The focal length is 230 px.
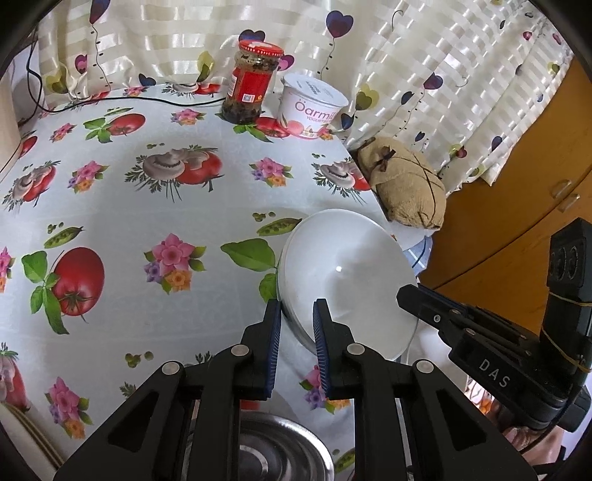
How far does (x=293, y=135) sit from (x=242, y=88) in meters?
0.121

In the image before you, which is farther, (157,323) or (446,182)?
(446,182)

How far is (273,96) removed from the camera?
0.403 meters

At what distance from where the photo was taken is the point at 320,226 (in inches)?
6.33

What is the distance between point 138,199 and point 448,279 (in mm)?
1035

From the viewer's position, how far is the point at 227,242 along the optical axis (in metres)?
0.212

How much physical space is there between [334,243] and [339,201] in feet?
0.476

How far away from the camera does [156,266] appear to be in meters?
0.174

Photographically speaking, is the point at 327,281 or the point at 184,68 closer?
the point at 327,281

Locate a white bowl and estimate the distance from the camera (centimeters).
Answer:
(348, 281), 18.0 centimeters

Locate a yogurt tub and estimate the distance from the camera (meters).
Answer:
(311, 107), 0.298 meters

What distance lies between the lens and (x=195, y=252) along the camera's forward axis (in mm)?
195

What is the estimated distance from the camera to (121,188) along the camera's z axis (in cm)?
19.2

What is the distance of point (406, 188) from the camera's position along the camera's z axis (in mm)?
487

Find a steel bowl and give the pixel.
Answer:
[281, 459]

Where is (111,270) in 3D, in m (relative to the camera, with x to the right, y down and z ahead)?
(-0.162, 0.019, 0.154)

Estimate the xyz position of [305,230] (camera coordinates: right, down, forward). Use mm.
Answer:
(7, -12, 151)

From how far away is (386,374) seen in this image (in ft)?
0.201

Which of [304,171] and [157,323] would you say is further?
[304,171]

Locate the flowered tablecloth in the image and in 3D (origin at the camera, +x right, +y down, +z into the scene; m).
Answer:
(148, 222), at (-0.143, -0.025, 0.189)

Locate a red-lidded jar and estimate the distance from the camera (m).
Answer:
(252, 85), 0.259 m

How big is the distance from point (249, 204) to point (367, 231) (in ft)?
0.433
